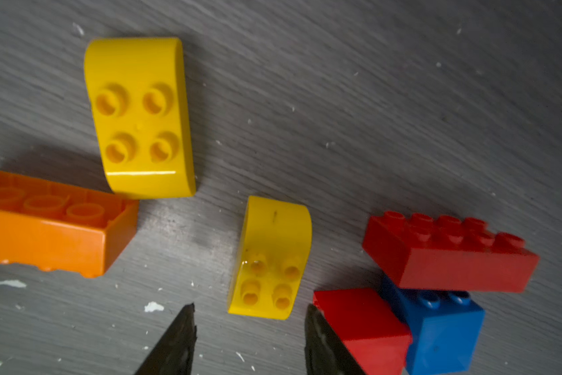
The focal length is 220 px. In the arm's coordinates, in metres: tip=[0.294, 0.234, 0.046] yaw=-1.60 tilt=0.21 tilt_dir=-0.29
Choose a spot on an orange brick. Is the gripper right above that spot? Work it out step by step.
Orange brick: pixel (23, 224)
Where the gripper would land: (254, 292)
Gap right in the image: about -0.084 m
Gap up in the image: about 0.040 m
Image right, in the arm's axes = (cos(yaw), sin(yaw)) = (cos(-1.60), sin(-1.60)) = (-0.029, -1.000)
Image up, in the arm's axes = (-sin(yaw), cos(yaw)) = (1.000, -0.029)
Move = gap right * image right + gap up * image up = -0.084 * (-0.029, -1.000) + 0.040 * (1.000, -0.029) = (0.042, 0.083) m
Goal = tip + move = (0.294, 0.234) + (0.042, 0.083) = (0.336, 0.317) m
Length of the move = sqrt(0.042^2 + 0.083^2) = 0.093 m
Lined up (within 0.02 m)? 0.093 >= 0.02, so no
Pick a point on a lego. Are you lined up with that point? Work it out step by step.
Lego: pixel (270, 259)
Where the gripper would land: (254, 292)
Gap right in the image: about 0.009 m
Gap up in the image: about 0.015 m
Image right, in the arm's axes = (cos(yaw), sin(yaw)) = (cos(-1.60), sin(-1.60)) = (-0.029, -1.000)
Image up, in the arm's axes = (-sin(yaw), cos(yaw)) = (1.000, -0.029)
Move = gap right * image right + gap up * image up = 0.009 * (-0.029, -1.000) + 0.015 * (1.000, -0.029) = (0.015, -0.009) m
Goal = tip + move = (0.294, 0.234) + (0.015, -0.009) = (0.309, 0.225) m
Length of the move = sqrt(0.015^2 + (-0.009)^2) = 0.017 m
Lined up (within 0.02 m)? 0.017 < 0.02, so yes
